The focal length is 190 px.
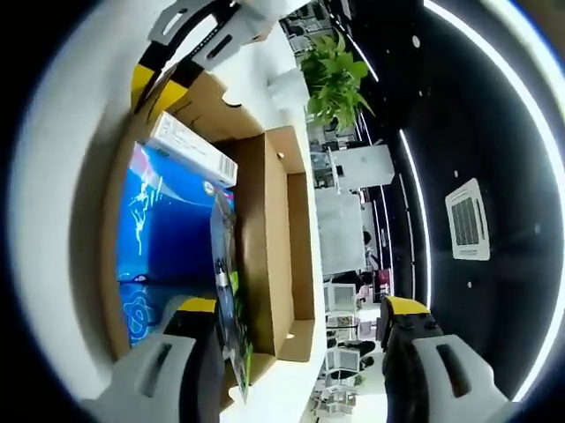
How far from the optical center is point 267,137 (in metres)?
0.24

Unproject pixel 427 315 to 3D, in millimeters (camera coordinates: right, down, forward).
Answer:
(64, 49, 63)

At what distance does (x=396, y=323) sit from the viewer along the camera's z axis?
2.48 inches

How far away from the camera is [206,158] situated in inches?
5.98

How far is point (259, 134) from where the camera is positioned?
225 mm

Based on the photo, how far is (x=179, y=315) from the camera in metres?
0.08

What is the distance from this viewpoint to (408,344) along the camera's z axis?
0.05 meters

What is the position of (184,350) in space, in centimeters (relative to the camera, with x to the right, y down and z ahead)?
(-4.5, 5.6, 5.0)

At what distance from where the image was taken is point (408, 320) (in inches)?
2.48

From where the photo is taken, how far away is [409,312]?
69mm

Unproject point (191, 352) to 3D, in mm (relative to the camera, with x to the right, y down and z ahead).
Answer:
(-42, 56, 51)

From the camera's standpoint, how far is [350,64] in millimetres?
429
